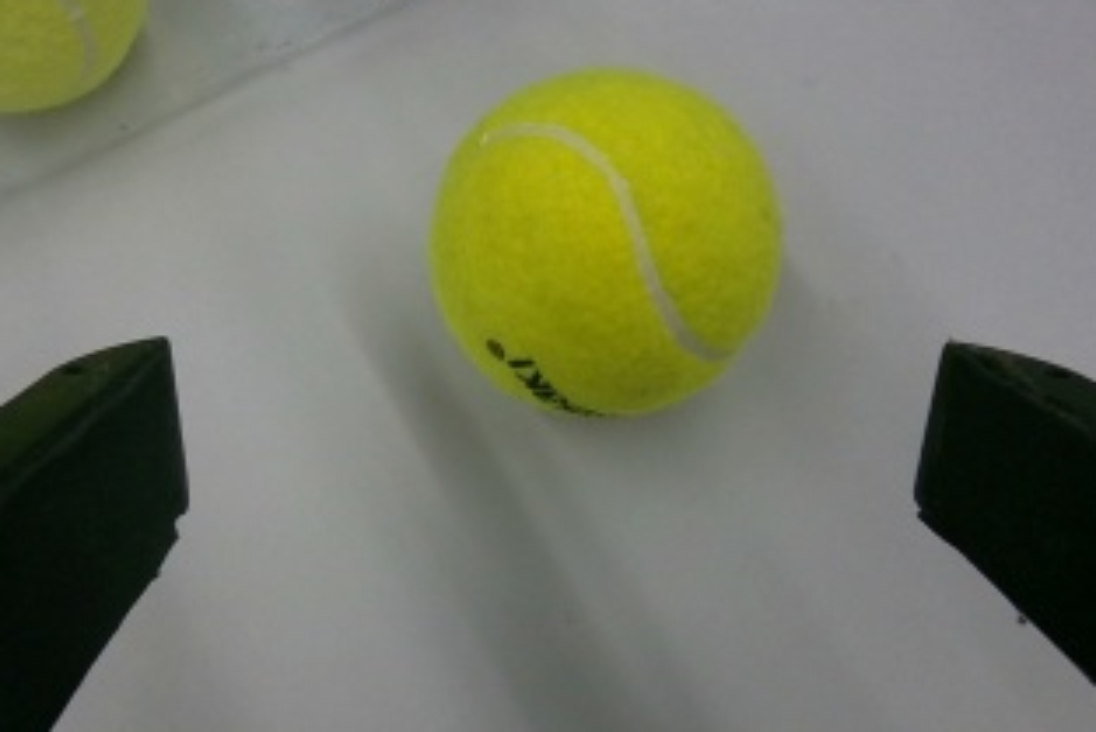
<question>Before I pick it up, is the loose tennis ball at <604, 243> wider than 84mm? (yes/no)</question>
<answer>no</answer>
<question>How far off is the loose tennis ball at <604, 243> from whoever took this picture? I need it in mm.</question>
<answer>approx. 119mm</answer>
